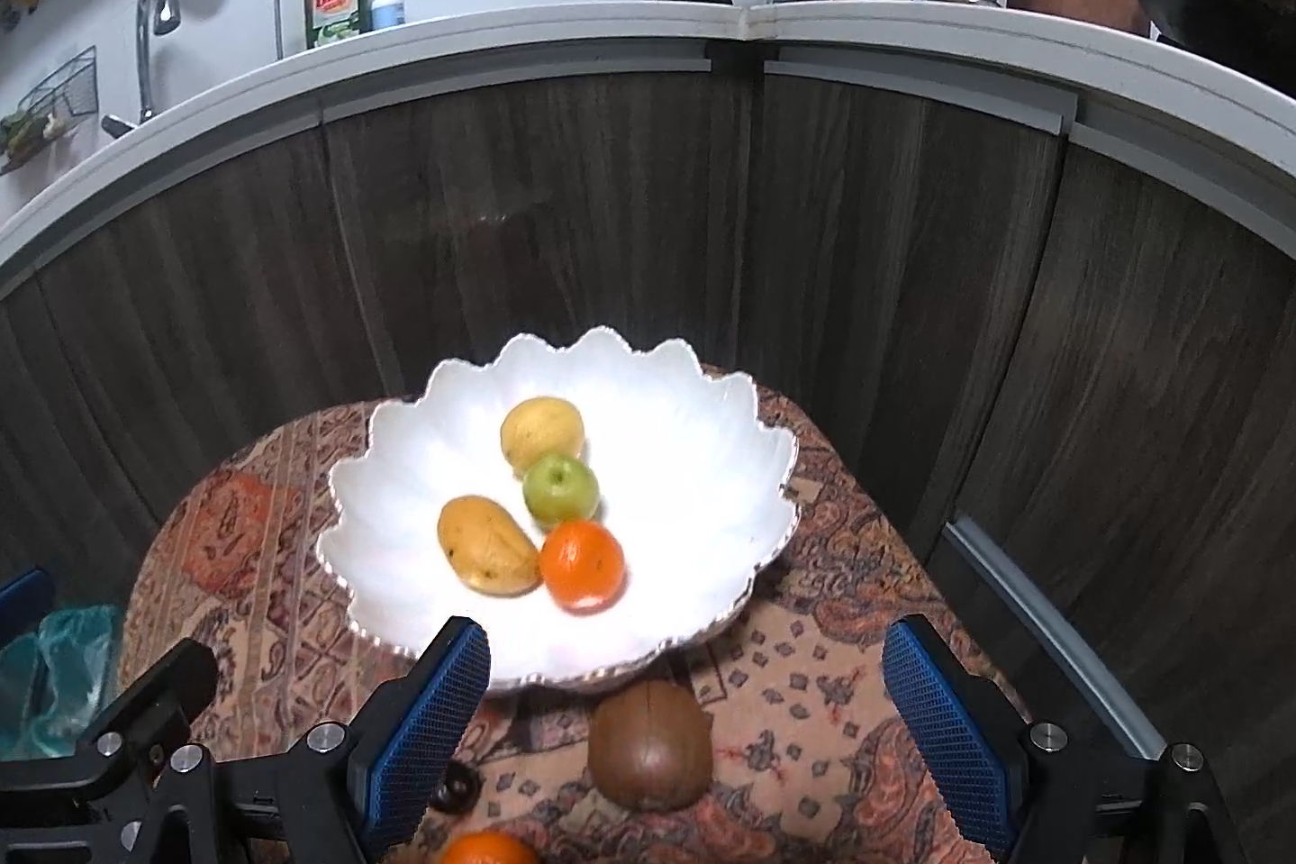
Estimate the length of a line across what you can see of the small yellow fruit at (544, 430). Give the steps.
Real size ≈ 5.7 cm
Edges: (501, 445), (581, 419)
Apparent size = √((581 − 501)² + (445 − 419)²) = 84 px
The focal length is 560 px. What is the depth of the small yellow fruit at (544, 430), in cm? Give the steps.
Distance = focal length × real size ÷ apparent size = 560 × 5.7 ÷ 84 = 38.0 cm
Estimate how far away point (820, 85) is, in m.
0.407
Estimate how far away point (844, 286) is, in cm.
48.4
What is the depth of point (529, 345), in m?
0.408
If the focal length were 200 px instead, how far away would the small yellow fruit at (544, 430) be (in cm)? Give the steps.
Distance = focal length × real size ÷ apparent size = 200 × 5.7 ÷ 84 = 13.6 cm
